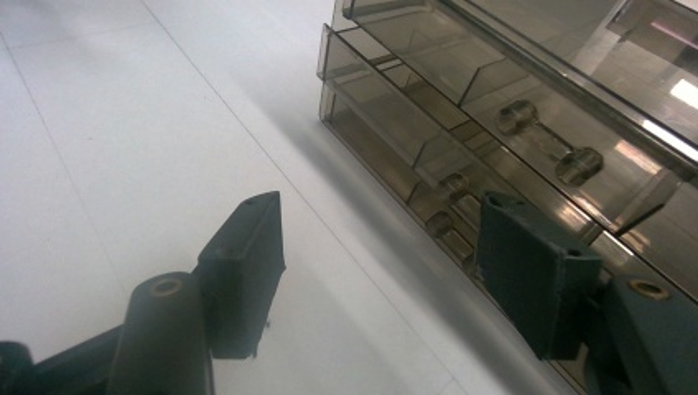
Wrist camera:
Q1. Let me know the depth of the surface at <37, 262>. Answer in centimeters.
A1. 15.1

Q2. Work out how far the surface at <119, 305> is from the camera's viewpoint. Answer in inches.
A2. 5.8

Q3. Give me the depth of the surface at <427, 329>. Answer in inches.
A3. 6.4

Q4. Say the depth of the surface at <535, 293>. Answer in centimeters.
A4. 7.6

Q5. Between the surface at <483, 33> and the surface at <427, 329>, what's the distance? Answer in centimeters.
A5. 12.4

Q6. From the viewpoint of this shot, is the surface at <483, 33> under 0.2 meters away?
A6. yes

